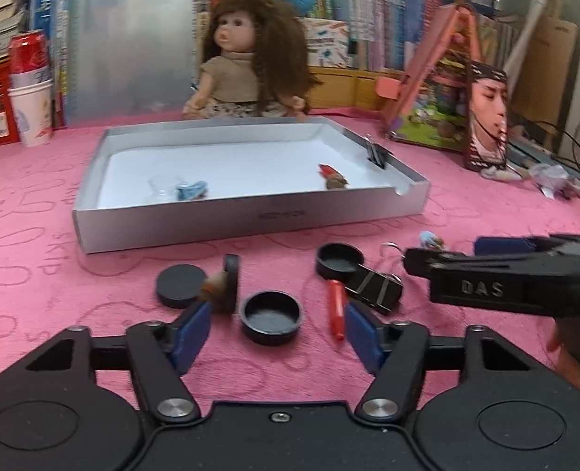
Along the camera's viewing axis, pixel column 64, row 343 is 0.081 m out.
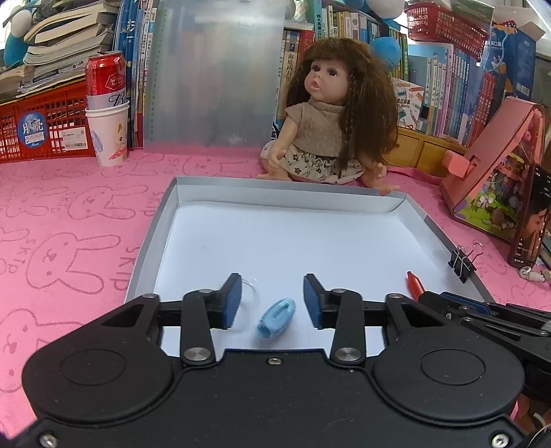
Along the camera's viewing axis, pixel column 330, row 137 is 0.364 m out.
